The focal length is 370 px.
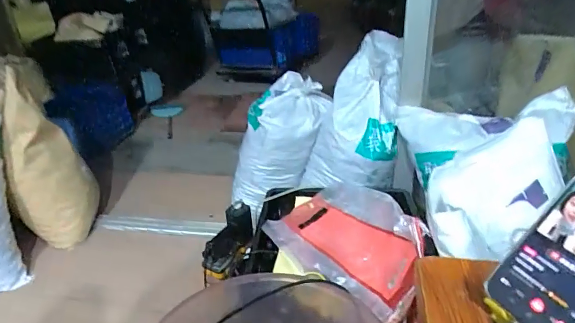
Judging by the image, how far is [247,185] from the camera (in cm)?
134.7

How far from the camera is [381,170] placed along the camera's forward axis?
3.570 ft

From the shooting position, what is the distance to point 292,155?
1.231 meters

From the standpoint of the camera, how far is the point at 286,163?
124.5 cm

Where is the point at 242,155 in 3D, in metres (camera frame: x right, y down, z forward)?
(-0.166, -0.024, 1.345)

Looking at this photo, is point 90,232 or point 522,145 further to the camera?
point 90,232

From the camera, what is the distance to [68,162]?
1.382 m

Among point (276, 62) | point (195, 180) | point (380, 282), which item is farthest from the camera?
point (276, 62)

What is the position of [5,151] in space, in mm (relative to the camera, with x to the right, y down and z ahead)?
(-1014, -34, 1259)

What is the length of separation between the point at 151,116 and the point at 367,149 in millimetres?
1945

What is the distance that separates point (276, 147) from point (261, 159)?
8.6cm

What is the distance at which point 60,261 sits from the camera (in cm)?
134.7

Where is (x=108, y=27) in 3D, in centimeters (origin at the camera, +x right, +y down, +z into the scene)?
(-122.9, -92.0, 240.9)

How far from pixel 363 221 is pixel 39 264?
118.9 cm

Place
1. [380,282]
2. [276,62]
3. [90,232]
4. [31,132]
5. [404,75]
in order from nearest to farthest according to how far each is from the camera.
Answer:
[380,282]
[404,75]
[31,132]
[90,232]
[276,62]

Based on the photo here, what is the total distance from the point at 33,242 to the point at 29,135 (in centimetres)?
41.3

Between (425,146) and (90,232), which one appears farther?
(90,232)

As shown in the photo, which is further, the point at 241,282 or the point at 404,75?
the point at 404,75

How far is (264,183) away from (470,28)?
167.3 centimetres

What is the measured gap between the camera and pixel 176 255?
1.373 meters

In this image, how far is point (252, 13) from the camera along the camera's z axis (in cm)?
235.5

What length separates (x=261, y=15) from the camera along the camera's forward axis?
2234 millimetres

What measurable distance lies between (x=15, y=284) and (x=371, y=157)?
1256mm
